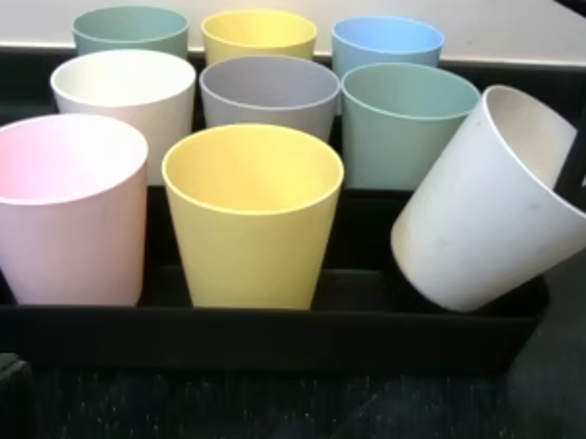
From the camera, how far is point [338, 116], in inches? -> 14.0
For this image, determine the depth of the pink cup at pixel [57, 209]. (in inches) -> 9.5
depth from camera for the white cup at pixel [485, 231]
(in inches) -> 9.8
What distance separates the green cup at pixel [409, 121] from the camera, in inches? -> 12.4
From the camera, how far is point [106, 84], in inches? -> 14.0
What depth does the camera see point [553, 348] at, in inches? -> 12.2
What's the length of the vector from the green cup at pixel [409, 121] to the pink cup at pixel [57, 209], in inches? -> 6.7
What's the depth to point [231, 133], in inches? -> 11.2
